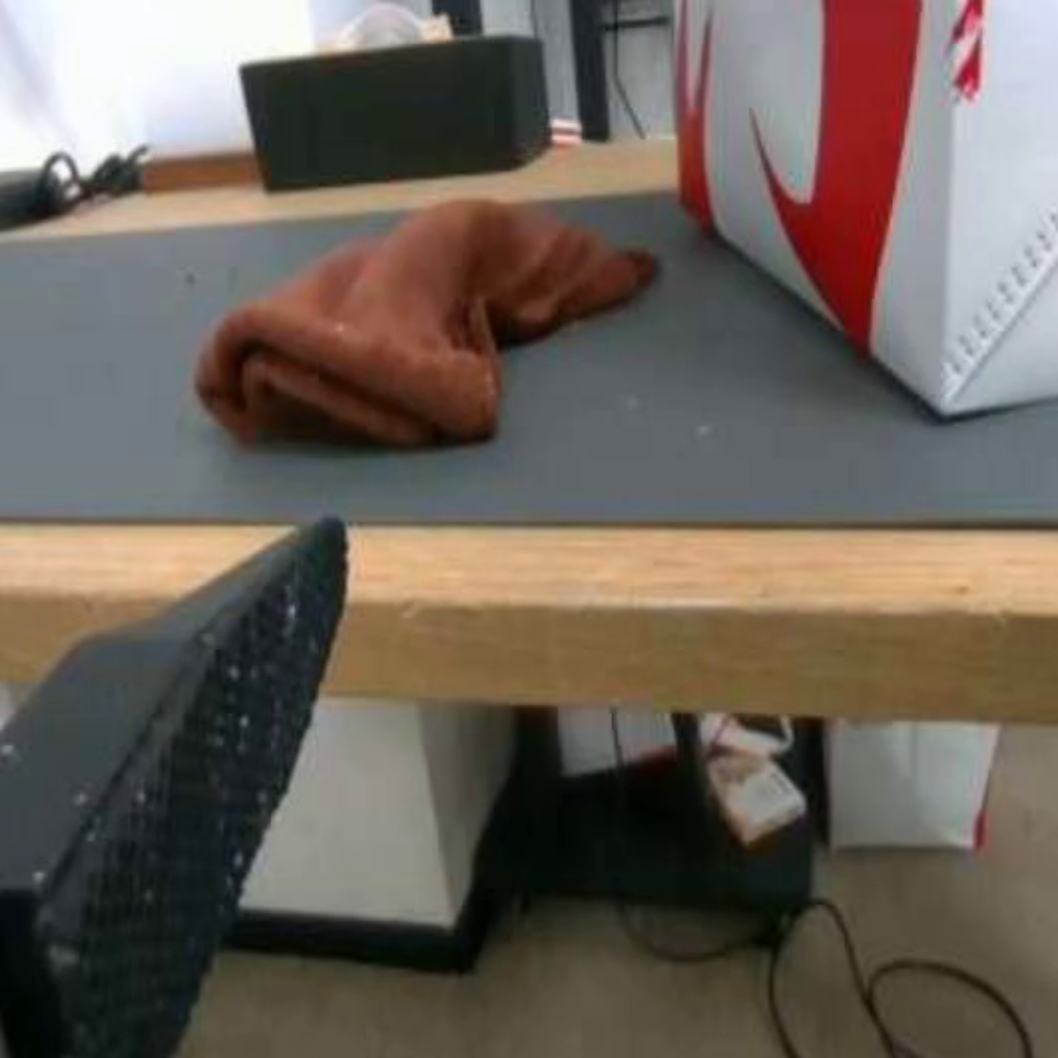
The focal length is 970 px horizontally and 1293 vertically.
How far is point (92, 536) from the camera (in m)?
0.281
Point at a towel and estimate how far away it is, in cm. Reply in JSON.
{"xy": [377, 343], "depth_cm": 29.3}
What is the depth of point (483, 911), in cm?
123.4
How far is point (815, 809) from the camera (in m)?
1.320
